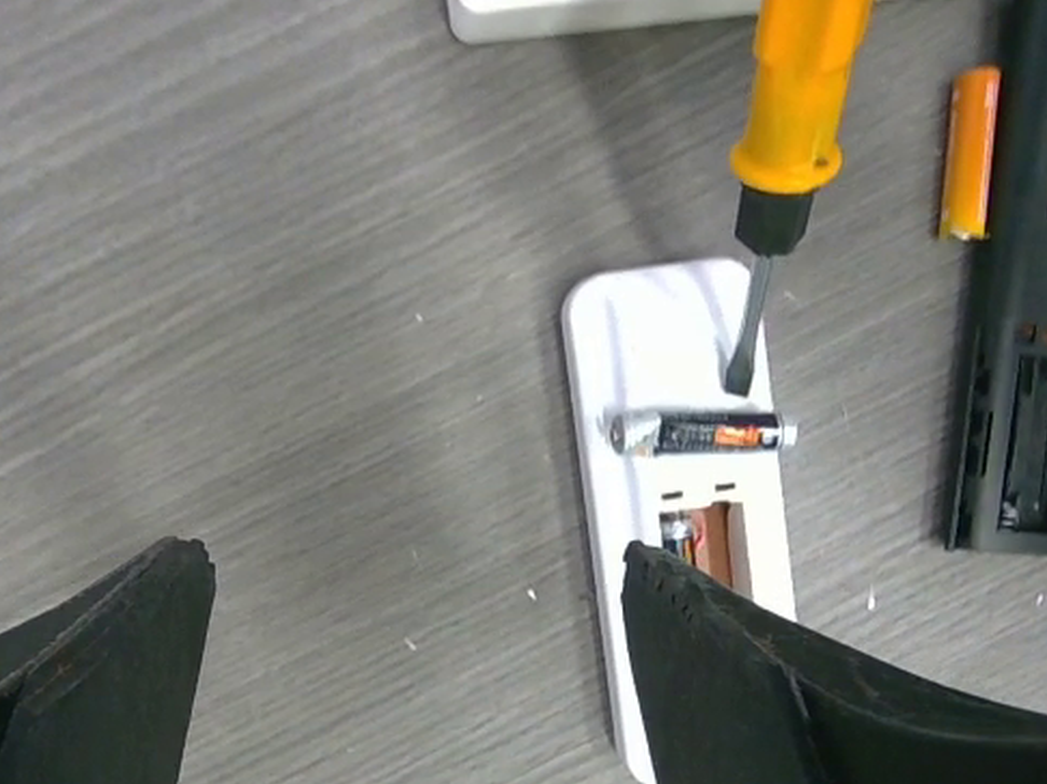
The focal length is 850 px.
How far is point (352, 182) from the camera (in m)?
0.214
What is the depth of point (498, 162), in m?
0.216
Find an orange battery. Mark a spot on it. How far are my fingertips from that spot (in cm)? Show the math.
Where the fingertips would meet: at (415, 563), depth ≈ 14.9 cm
Orange battery: at (976, 87), depth ≈ 21.6 cm
Ahead = object depth − fingertip depth = 21.6 − 14.9 = 6.7 cm
Right of the fingertips ≈ 14.3 cm
Down from the fingertips ≈ -11.4 cm
Total distance = √(ahead² + right² + down²) = √(6.7² + 14.3² + (-11.4)²) = 19.5 cm
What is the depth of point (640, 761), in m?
0.228
